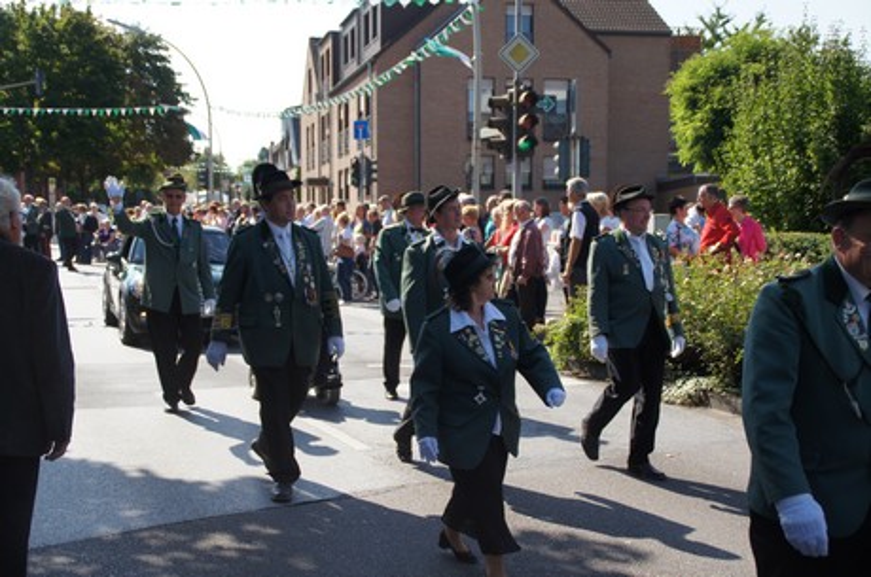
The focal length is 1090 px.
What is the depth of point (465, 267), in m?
4.889
